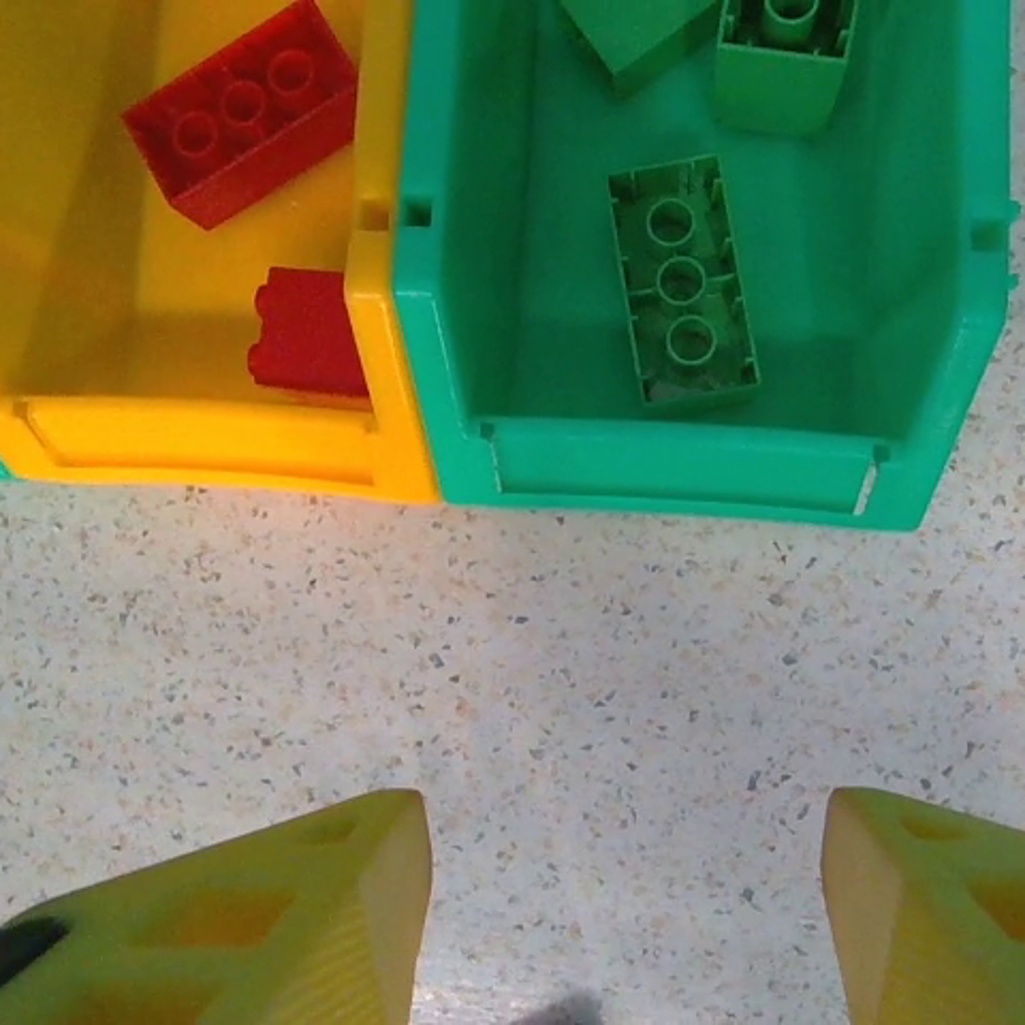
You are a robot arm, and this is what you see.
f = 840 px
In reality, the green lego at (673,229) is 30 millimetres wide.
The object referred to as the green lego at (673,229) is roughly 65 millimetres long.
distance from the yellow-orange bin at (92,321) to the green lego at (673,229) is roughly 169 millimetres
